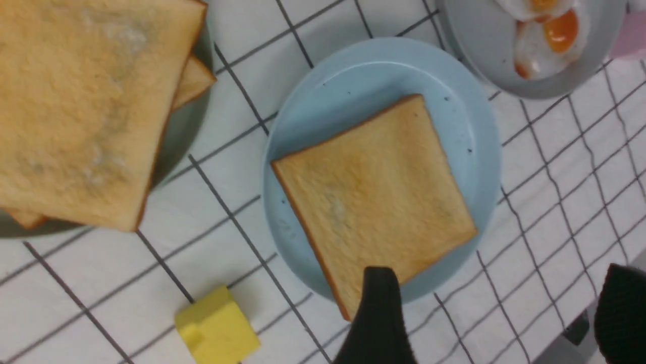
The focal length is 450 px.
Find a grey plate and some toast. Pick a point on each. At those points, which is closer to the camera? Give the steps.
Grey plate: at (478, 26), depth ≈ 33.9 cm
Toast: at (369, 185), depth ≈ 29.2 cm
Depths: 29.2 < 33.9
Closer: toast
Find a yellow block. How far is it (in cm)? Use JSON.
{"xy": [212, 324], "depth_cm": 25.4}
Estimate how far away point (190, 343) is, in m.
0.251
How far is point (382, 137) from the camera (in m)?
0.296
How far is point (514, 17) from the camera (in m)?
0.351
